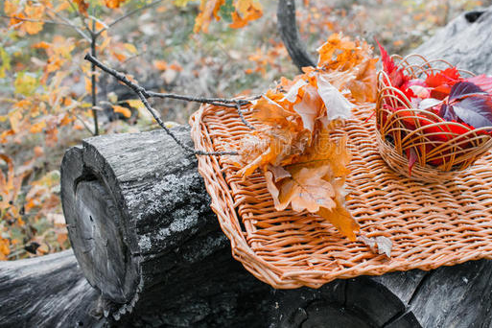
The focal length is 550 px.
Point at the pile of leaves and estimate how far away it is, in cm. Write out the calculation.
Position in the image: (309, 133)
Edge pixels: (284, 208), (339, 34)
Apparent span = √((339 - 284)² + (208 - 34)²) = 182 px
Actual span ≈ 21.8 cm
Distance from the camera = focal length × actual span / apparent span = 550 × 21.8 / 182 = 65.9 cm
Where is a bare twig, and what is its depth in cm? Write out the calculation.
Position in the image: (156, 117)
Edge pixels: (85, 58), (250, 125)
Apparent span = √((250 - 85)² + (125 - 58)²) = 178 px
Actual span ≈ 22.9 cm
Distance from the camera = focal length × actual span / apparent span = 550 × 22.9 / 178 = 70.8 cm
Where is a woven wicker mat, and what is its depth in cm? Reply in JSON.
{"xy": [381, 208], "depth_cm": 66.9}
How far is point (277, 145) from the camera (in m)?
0.637
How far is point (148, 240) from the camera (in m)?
0.661
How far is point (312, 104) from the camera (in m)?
0.647
